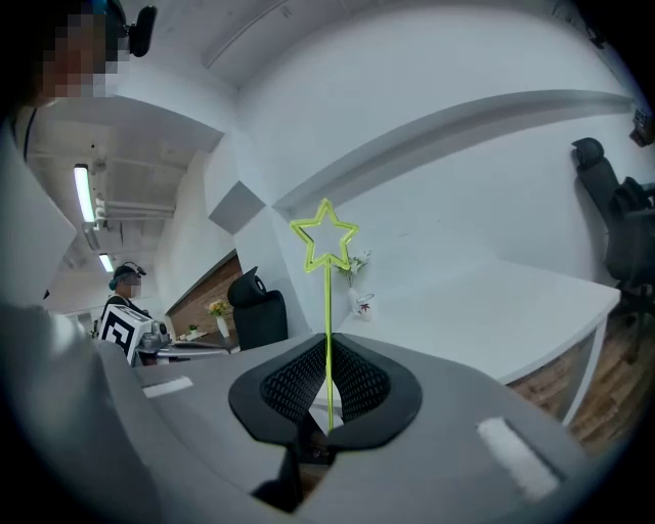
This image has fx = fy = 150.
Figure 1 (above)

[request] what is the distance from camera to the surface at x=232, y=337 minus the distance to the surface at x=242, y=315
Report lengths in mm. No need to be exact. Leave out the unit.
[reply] 358
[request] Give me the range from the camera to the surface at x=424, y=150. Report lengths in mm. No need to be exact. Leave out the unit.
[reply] 618
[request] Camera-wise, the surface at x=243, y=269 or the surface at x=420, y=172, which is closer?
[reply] surface at x=420, y=172
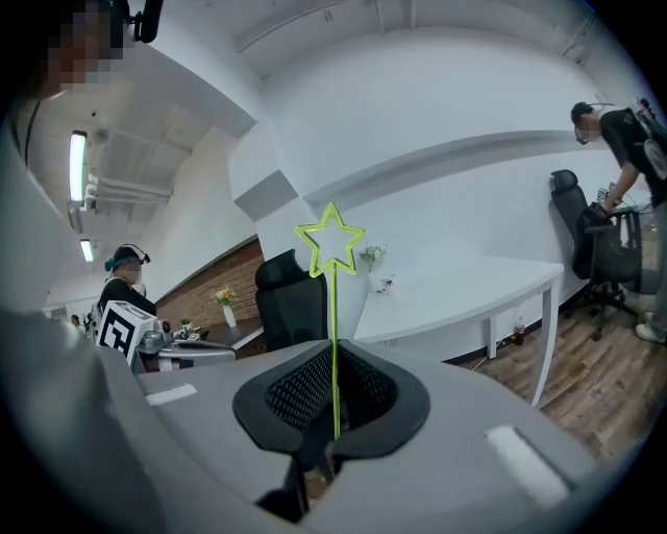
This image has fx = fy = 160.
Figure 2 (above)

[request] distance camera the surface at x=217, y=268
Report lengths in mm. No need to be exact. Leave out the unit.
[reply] 1495
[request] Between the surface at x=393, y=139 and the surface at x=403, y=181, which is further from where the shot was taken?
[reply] surface at x=403, y=181
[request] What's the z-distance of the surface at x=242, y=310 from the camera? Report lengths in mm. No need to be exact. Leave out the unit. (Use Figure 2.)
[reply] 1437
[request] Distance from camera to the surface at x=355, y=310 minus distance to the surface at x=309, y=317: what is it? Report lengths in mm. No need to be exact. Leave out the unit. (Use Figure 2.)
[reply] 316
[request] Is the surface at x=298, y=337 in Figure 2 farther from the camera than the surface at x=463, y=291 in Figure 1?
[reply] Yes
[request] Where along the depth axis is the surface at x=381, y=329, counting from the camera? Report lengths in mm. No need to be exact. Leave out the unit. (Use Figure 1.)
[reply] 495
